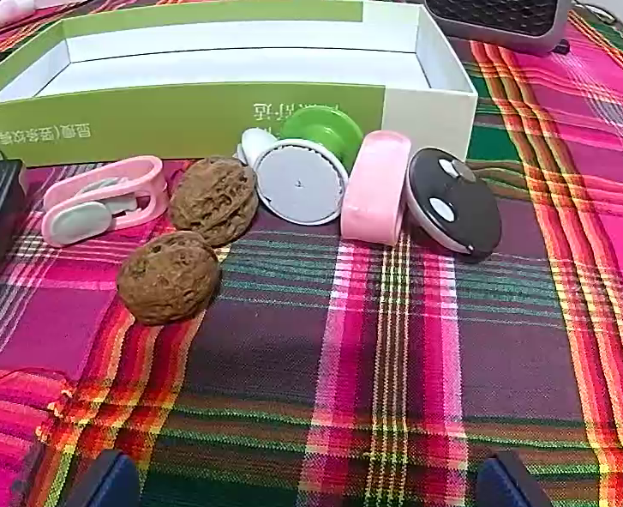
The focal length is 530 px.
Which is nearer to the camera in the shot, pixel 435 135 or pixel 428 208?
pixel 428 208

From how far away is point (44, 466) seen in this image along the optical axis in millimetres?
114

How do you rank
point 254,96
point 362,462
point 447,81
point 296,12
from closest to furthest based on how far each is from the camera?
point 362,462
point 254,96
point 447,81
point 296,12

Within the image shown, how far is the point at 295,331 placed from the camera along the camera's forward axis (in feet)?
0.493

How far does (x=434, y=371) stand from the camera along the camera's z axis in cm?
13.9

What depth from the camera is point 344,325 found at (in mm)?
153

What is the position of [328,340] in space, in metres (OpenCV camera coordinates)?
(0.005, 0.024, 0.148)

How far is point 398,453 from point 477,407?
0.087 ft

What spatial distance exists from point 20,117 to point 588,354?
24.1cm

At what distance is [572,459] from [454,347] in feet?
0.153

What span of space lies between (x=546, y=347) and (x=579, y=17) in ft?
1.716

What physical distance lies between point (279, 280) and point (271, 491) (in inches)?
2.78

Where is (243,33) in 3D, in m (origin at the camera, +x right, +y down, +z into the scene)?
(-0.043, -0.144, 0.322)

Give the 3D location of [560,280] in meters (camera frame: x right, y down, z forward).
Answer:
(0.087, 0.007, 0.169)

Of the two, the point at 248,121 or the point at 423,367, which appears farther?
the point at 248,121

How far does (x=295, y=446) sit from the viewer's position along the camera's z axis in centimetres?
12.1

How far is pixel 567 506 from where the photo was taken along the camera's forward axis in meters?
0.106

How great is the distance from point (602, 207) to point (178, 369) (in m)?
0.183

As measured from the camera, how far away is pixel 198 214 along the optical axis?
0.166m

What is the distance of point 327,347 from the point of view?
0.479 feet

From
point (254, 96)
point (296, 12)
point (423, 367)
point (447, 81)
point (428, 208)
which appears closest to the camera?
point (423, 367)

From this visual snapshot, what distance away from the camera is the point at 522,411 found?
0.423 ft

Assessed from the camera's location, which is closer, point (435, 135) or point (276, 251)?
point (276, 251)
